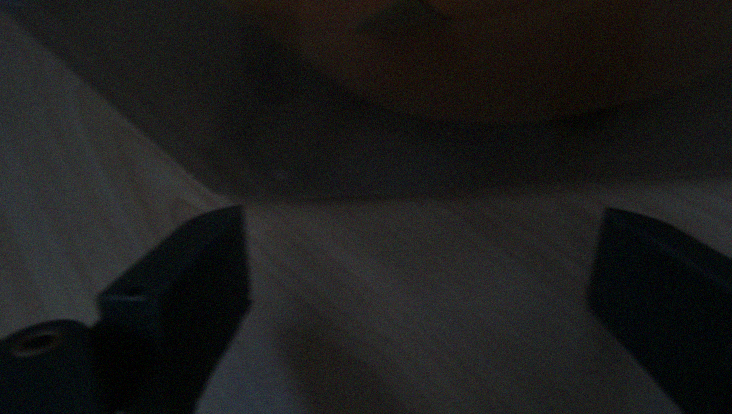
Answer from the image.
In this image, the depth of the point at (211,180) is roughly 13.3 cm.
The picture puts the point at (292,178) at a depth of 13.6 cm.
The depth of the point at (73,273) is 13.4 cm.
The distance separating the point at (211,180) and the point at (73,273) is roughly 5.1 cm.
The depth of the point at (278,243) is 12.6 cm.
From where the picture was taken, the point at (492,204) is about 11.8 cm away.
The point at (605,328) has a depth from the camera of 9.6 cm.
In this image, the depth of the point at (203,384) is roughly 7.5 cm.
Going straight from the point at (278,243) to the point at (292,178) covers 2.2 cm.
